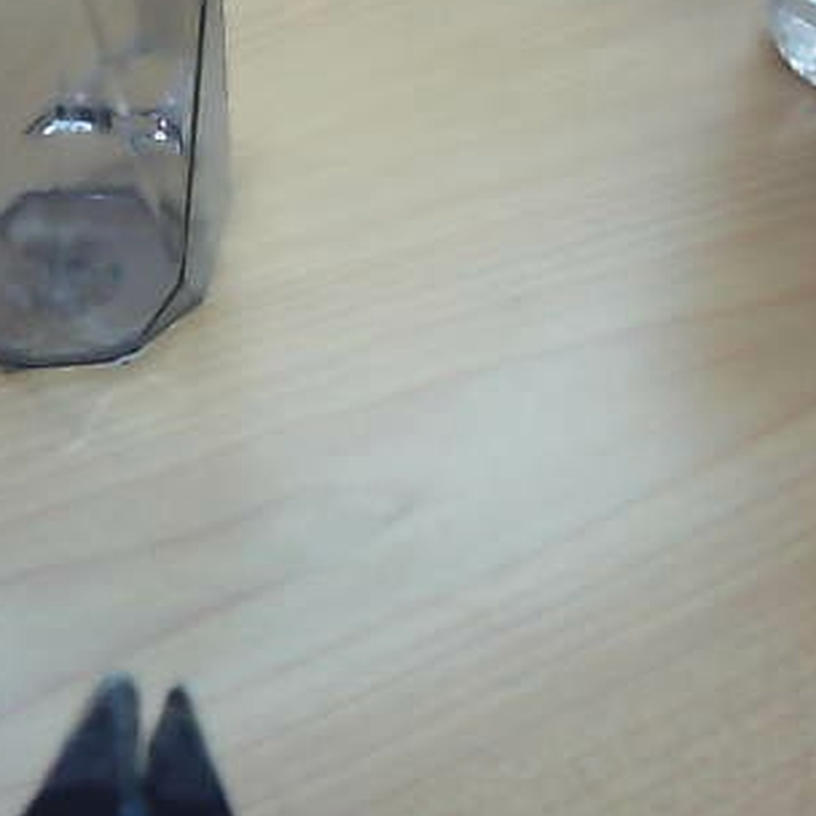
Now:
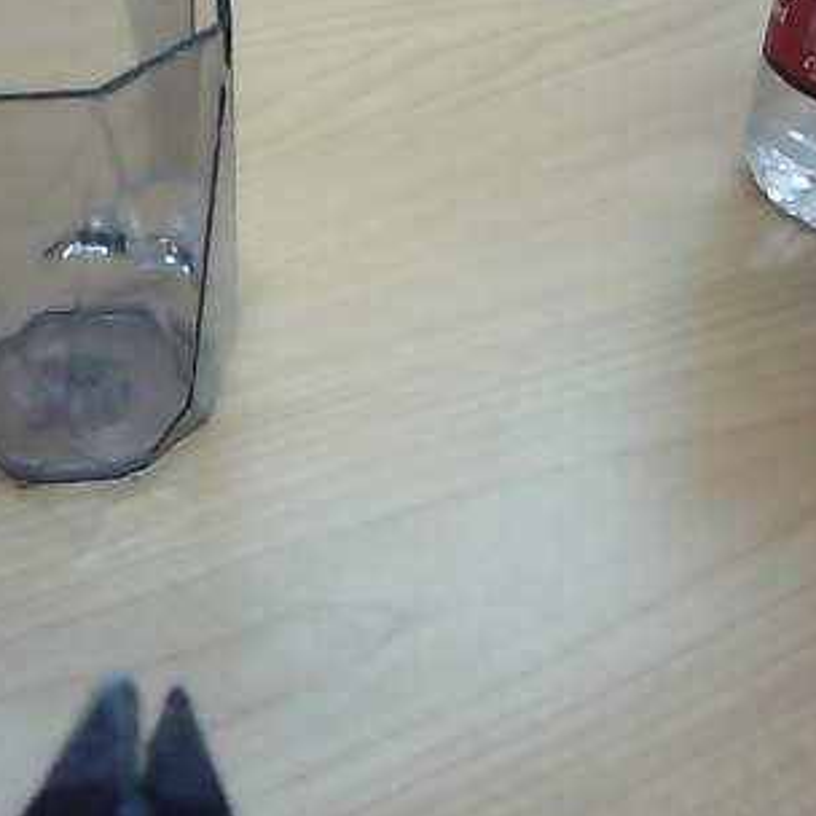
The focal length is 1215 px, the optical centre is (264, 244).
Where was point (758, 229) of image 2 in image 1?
[780, 99]
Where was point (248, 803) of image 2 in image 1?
[247, 689]
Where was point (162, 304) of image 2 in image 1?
[151, 181]
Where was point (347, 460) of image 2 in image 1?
[348, 340]
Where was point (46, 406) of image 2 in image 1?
[32, 290]
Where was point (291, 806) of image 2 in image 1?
[291, 691]
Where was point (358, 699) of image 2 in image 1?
[361, 582]
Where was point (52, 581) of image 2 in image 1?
[41, 467]
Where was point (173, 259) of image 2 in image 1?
[163, 135]
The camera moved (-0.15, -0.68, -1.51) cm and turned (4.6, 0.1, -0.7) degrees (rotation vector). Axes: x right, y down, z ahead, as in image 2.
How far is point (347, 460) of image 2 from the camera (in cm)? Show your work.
Same point in image 1: (348, 340)
Lens distortion: small
With the camera's turn undone = (348, 340) rotated by (-4.6, -0.1, 0.7) degrees = (345, 440)
Shift in y = 440 - 460 = -20 px
Pixels from centre = 440 - 244 = 196 px
Depth = (focal length × move down - pixels from centre × move ahead) / shift = (1215 × (-0.68) - 196 × (-1.51)) / (-20) = (-826.2 - (-295.96)) / (-20) = -530.24 / (-20) = 26.5 cm
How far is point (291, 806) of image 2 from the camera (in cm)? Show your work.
Same point in image 1: (291, 691)
Lens distortion: small
With the camera's turn undone = (291, 691) rotated by (-4.6, -0.1, 0.7) degrees = (283, 806)
Shift in x = 283 - 291 = -8 px, too small to triangulate
Depth ≈ 20.7 cm
